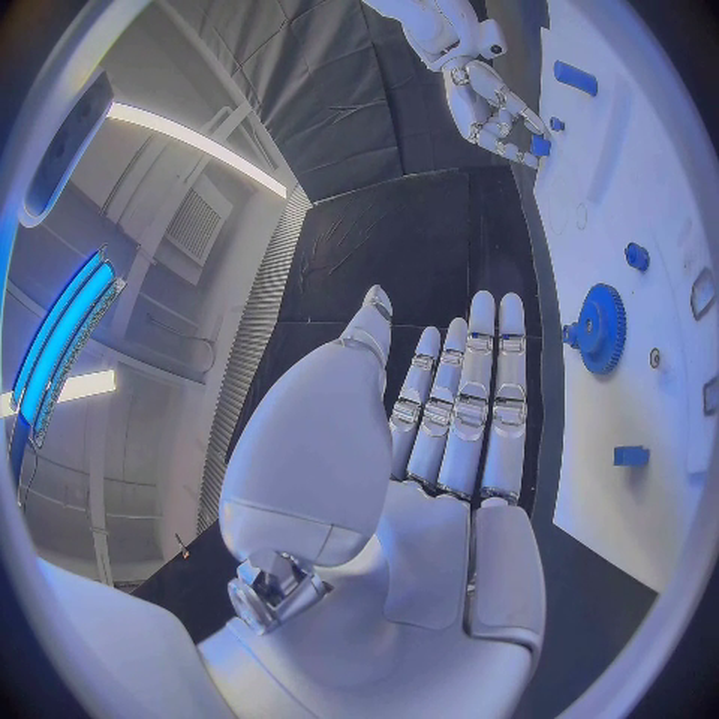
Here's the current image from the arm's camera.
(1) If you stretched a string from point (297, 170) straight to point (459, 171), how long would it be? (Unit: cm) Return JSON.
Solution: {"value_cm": 104.5}
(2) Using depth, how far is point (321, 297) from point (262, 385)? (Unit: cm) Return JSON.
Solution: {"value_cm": 49.7}
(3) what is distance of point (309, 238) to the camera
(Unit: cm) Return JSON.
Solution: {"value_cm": 118.6}
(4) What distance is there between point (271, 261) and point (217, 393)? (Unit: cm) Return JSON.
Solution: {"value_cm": 91.7}
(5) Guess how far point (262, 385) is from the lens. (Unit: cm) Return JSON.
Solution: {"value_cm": 102.1}
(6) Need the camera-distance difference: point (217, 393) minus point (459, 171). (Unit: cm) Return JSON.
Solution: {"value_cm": 43.9}
